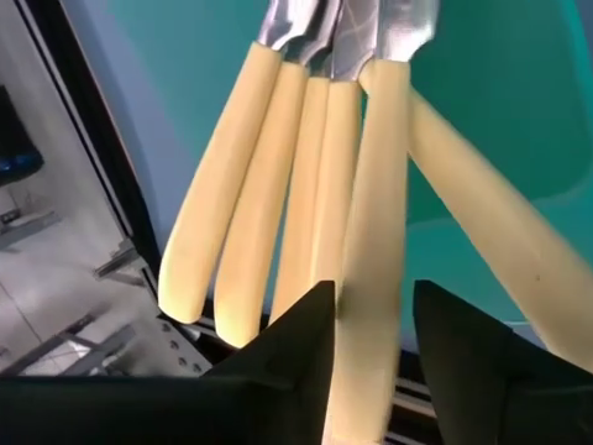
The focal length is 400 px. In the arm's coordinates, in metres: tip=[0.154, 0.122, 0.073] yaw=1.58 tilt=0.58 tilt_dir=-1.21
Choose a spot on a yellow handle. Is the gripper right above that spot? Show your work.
Yellow handle: pixel (363, 314)
Spot straight below the gripper: (373, 296)
Gap right in the image ≈ 0.003 m
Gap up in the image ≈ 0.005 m (measured in the arm's xy plane; from this camera angle, the point appears below the landing spot)
Image right, in the arm's axes = (cos(yaw), sin(yaw)) = (cos(1.58), sin(1.58)) = (-0.009, 1.000)
Image up, in the arm's axes = (-sin(yaw), cos(yaw)) = (-1.000, -0.009)
Move = gap right × image right + gap up × image up = 0.003 × (-0.009, 1.000) + 0.005 × (-1.000, -0.009) = (-0.005, 0.003) m
Goal = tip + move = (0.154, 0.122) + (-0.005, 0.003) = (0.149, 0.125) m
Distance to move = √((-0.005)² + 0.003²) = 0.006 m
Lined up (within 0.02 m)? 0.006 < 0.02, so yes
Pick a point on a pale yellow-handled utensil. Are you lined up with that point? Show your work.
Pale yellow-handled utensil: pixel (370, 249)
Spot straight below the gripper: (373, 296)
Gap right in the image ≈ -0.001 m
Gap up in the image ≈ 0.017 m
Image right, in the arm's axes = (cos(yaw), sin(yaw)) = (cos(1.58), sin(1.58)) = (-0.009, 1.000)
Image up, in the arm's axes = (-sin(yaw), cos(yaw)) = (-1.000, -0.009)
Move = gap right × image right + gap up × image up = -0.001 × (-0.009, 1.000) + 0.017 × (-1.000, -0.009) = (-0.017, -0.001) m
Goal = tip + move = (0.154, 0.122) + (-0.017, -0.001) = (0.137, 0.121) m
Distance to move = √((-0.017)² + (-0.001)²) = 0.017 m
Lined up (within 0.02 m)? 0.017 < 0.02, so yes
